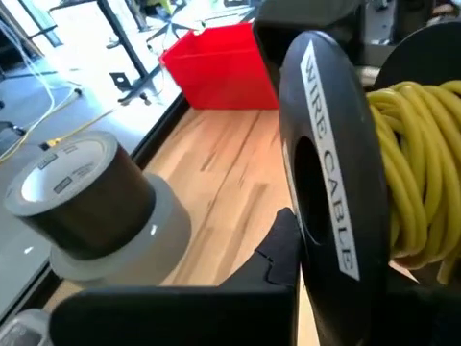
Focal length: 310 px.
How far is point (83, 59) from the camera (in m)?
3.543
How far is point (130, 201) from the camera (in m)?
0.292
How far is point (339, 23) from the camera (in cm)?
10.3
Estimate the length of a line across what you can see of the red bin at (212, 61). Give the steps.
Actual span ≈ 14.4 cm
Opposite edges: (210, 28), (222, 109)
Apparent span = √((222 − 210)² + (109 − 28)²) = 82 px
